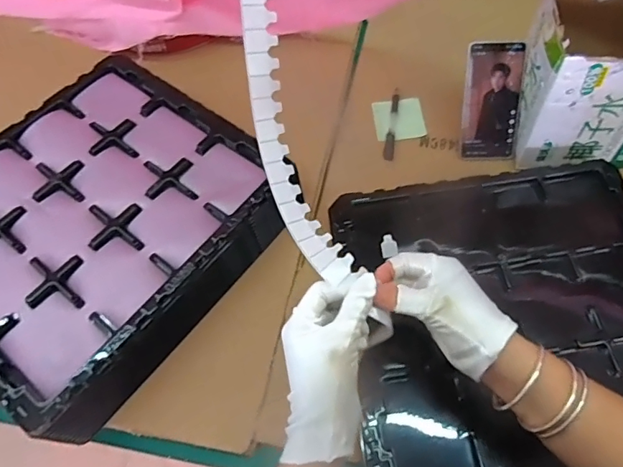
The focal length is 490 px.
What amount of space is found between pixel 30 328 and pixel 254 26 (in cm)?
38.9

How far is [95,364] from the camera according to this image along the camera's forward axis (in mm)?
519

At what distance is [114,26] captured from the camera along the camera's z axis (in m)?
0.77

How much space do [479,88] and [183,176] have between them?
0.40m

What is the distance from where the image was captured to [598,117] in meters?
0.56

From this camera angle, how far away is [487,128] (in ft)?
2.14

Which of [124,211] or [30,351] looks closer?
[30,351]

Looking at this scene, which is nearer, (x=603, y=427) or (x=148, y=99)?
(x=603, y=427)

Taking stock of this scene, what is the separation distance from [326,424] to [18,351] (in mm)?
352

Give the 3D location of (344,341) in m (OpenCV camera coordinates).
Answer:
(0.027, 0.082, 0.384)

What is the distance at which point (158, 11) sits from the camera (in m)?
0.73

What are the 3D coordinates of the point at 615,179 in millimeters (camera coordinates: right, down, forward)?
(393, -70, 589)

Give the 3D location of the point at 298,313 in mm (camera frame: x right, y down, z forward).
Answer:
(-8, 64, 412)

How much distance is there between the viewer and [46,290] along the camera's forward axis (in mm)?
562

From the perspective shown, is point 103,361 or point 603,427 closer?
point 603,427

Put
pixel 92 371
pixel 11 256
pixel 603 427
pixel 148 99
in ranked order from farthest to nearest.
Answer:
1. pixel 148 99
2. pixel 11 256
3. pixel 92 371
4. pixel 603 427

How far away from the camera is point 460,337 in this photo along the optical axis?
1.284ft

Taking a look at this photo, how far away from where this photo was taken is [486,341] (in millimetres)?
382

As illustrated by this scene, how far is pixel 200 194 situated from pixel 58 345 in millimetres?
212

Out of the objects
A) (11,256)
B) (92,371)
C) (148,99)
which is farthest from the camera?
(148,99)

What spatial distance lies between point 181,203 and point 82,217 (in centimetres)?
11.4

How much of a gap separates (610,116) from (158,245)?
0.56 m

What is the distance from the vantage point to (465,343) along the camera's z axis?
0.39 m
